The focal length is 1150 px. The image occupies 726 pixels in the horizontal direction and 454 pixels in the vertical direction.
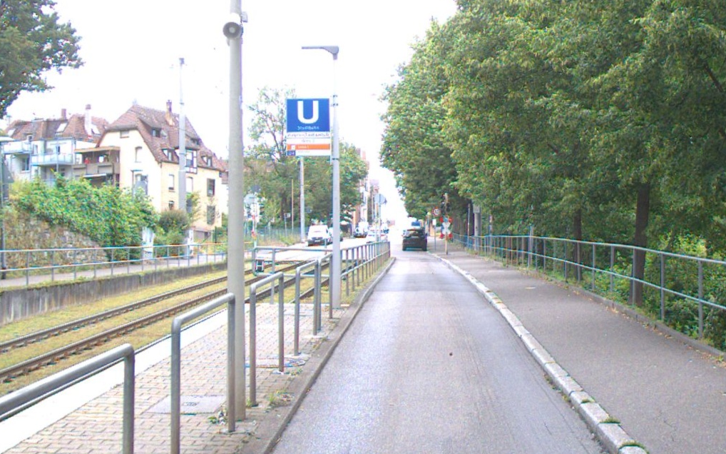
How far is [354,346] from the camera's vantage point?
14070mm

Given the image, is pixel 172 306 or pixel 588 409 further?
pixel 172 306

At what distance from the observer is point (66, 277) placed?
37.3 meters

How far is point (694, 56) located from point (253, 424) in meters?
6.83

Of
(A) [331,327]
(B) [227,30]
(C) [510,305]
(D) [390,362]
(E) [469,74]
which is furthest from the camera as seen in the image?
(E) [469,74]

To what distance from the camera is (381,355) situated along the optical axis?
13.2m

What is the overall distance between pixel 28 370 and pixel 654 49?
39.7 ft

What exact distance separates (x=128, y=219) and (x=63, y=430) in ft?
135

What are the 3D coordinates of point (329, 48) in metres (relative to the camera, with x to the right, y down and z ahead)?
(-0.54, -2.79, 19.01)

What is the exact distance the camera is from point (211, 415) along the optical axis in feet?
28.9

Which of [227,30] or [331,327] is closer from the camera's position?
[227,30]

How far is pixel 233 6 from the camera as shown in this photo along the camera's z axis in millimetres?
8648

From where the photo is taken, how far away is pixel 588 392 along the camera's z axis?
10.1 meters

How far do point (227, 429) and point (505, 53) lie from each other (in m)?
13.5

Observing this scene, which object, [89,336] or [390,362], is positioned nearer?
[390,362]

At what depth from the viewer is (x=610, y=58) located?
14.5 meters

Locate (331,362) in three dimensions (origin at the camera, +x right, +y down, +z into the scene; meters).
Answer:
(-0.33, 1.40, 12.49)

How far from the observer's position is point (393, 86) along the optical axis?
79057 mm

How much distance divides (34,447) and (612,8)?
931cm

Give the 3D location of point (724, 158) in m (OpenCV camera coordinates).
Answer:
(4.38, -0.79, 13.67)

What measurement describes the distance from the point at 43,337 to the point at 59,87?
24.9 m

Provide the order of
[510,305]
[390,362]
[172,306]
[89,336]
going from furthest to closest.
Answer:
[172,306], [89,336], [510,305], [390,362]

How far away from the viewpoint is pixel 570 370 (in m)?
11.5
